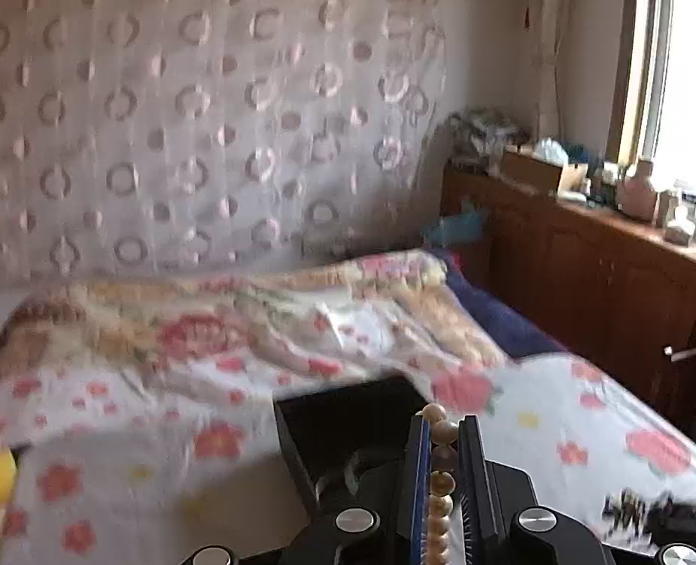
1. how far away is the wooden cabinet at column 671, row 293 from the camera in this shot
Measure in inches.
Approx. 47.4 in
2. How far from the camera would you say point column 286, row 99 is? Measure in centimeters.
Approx. 196.4 cm
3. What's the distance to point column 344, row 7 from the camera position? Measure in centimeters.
Approx. 186.4 cm
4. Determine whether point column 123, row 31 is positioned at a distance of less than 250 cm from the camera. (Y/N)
Y
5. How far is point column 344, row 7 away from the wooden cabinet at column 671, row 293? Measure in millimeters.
Approx. 1803 mm
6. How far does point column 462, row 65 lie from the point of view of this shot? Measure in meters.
Approx. 2.168 m
